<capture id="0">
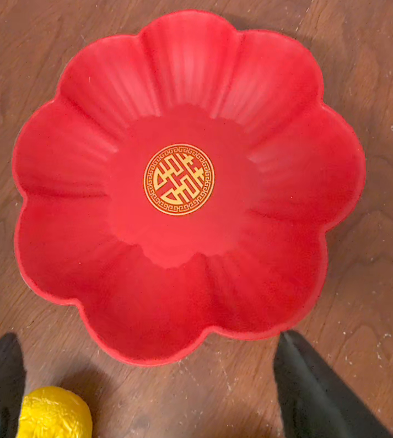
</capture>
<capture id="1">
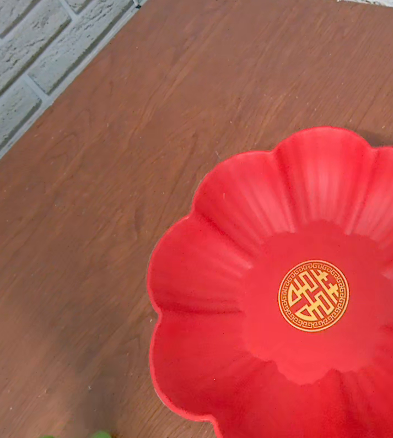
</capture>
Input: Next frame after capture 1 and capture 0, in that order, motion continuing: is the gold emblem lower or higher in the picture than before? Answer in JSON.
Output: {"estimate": "higher"}
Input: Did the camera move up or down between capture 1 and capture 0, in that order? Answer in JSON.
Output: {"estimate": "down"}
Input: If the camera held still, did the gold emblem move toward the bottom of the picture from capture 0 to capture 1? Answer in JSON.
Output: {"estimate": "yes"}
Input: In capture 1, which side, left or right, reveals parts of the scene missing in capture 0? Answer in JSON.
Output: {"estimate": "left"}
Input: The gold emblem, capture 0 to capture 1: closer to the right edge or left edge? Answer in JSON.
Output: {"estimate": "right edge"}
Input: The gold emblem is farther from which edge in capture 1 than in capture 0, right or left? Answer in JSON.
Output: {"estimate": "left"}
